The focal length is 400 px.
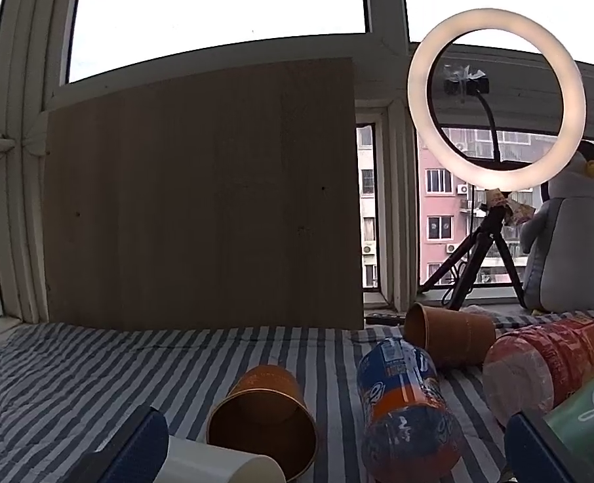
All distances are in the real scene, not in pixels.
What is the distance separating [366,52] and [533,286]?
45.3 centimetres

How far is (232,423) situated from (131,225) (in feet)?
1.419

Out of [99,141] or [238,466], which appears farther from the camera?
[99,141]

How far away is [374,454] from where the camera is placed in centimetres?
21.5

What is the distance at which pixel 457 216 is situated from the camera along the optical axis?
2.099 feet

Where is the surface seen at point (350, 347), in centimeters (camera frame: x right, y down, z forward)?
(6.2, 12.4, 46.1)

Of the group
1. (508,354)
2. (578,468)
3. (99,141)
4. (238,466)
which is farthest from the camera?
(99,141)

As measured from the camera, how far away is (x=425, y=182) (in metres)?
0.637

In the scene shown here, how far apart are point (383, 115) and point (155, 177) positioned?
363mm

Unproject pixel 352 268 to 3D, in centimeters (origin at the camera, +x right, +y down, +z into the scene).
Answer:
(7.6, 3.7, 55.3)

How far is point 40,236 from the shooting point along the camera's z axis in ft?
2.275

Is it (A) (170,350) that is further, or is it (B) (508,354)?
(A) (170,350)

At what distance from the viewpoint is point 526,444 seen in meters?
0.078

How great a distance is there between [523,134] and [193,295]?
559mm

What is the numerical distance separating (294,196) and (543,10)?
601 mm

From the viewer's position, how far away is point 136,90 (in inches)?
23.56

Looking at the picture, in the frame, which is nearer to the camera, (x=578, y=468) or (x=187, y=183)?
(x=578, y=468)

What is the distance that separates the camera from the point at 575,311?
475 mm

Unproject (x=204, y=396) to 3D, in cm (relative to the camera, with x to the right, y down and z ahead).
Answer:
(-9.1, 14.7, 36.2)

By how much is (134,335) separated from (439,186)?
20.82 inches

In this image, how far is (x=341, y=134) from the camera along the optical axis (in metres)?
0.559

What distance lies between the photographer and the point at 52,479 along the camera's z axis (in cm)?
22.3

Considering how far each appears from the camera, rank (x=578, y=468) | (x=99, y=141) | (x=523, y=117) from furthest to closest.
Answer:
(x=99, y=141) → (x=523, y=117) → (x=578, y=468)
